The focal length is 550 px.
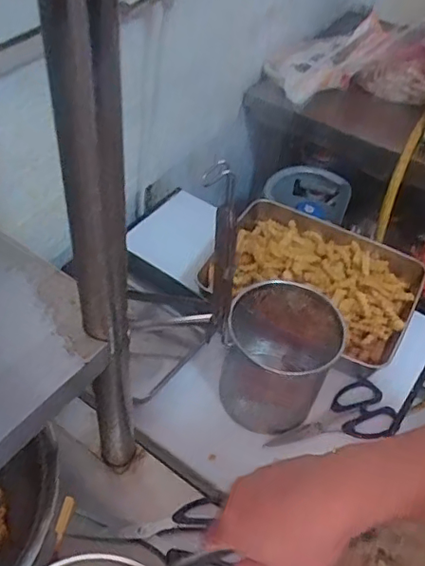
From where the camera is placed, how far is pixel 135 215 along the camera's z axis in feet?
3.321

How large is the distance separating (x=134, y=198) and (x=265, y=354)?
0.386 meters

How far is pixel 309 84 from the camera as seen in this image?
1.082m

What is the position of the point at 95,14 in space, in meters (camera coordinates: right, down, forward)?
(-0.053, -0.120, 0.250)

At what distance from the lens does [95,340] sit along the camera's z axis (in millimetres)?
415

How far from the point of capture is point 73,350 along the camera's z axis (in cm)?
40.8

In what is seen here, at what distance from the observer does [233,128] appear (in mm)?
1253

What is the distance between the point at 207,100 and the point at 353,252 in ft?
1.577

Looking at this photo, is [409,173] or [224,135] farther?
[224,135]

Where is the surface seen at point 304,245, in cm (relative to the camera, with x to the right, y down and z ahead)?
(14.4, -5.9, 88.8)

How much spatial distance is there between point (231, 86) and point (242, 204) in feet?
1.011

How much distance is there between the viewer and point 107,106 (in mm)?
287

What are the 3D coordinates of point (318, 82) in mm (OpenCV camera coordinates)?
(198, -378, 1074)

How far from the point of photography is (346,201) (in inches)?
48.35

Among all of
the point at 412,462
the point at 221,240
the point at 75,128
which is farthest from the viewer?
the point at 221,240

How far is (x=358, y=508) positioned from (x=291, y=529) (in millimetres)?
45

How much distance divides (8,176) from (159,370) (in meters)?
0.348

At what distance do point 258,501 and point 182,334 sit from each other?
1.661ft

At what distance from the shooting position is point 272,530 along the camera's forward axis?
360 mm

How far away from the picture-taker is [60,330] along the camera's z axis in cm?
42.0

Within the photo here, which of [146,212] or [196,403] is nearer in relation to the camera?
[196,403]

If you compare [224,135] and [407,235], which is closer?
[224,135]

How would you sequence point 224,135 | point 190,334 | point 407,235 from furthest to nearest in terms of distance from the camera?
point 407,235, point 224,135, point 190,334
